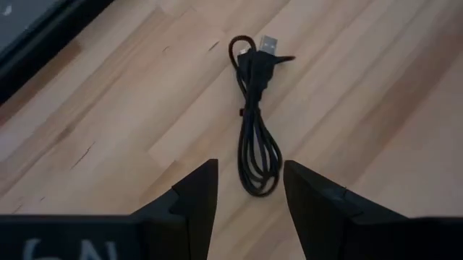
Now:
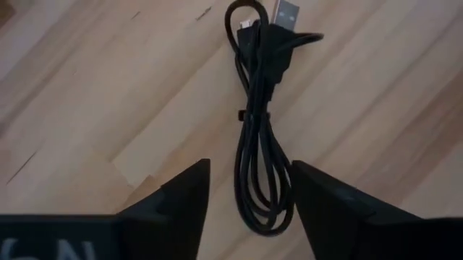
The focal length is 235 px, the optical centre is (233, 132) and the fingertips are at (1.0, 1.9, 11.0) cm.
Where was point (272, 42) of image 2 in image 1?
[260, 62]
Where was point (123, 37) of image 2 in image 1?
[156, 64]
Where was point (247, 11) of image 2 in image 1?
[243, 43]
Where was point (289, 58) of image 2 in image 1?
[271, 71]
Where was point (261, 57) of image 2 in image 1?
[253, 72]
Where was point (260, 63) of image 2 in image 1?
[252, 76]
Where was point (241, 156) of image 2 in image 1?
[242, 142]
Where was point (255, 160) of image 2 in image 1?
[252, 144]
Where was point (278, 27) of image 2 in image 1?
[263, 52]
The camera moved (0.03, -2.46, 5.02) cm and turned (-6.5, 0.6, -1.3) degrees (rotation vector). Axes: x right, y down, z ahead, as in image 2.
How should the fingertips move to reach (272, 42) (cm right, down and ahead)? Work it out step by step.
Same point in image 1: (260, 62)
Lens distortion: small, but there's too little parallax to triangulate reliably
Depth by eye ~ 10.6 cm
Right of the camera = (x - centre x) * depth / focal length = (272 - 233) * 10.6 / 235 = 1.8 cm
Down from the camera = (y - centre y) * depth / focal length = (42 - 132) * 10.6 / 235 = -4.1 cm
Offset = (right, down, depth) - fingertips = (1.8, -4.1, 10.6) - (1.0, 1.9, 11.0) = (0.8, -6.0, -0.4) cm
Would the fingertips close on that exact spot? no
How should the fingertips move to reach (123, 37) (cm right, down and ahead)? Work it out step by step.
Same point in image 1: (156, 64)
Lens distortion: small
Without the rotation = (156, 64) rotated by (6.5, -0.6, 1.3) degrees = (152, 32)
Parallax in x = 152 - 123 = 29 px
Pixels from centre = 152 - 233 = -81 px
Depth = (focal length * move right - pixels from centre * move ahead) / parallax = (235 * 0.03 - (-81) * 5.02) / 29 = (7.05 - (-406.62)) / 29 = 413.67 / 29 = 14.3 cm
Right of the camera = (x - centre x) * depth / focal length = (123 - 233) * 14.3 / 235 = -6.7 cm
Down from the camera = (y - centre y) * depth / focal length = (37 - 132) * 14.3 / 235 = -5.8 cm
Offset = (right, down, depth) - fingertips = (-6.7, -5.8, 14.3) - (1.0, 1.9, 11.0) = (-7.7, -7.7, 3.3) cm
Would the fingertips close on that exact spot? no
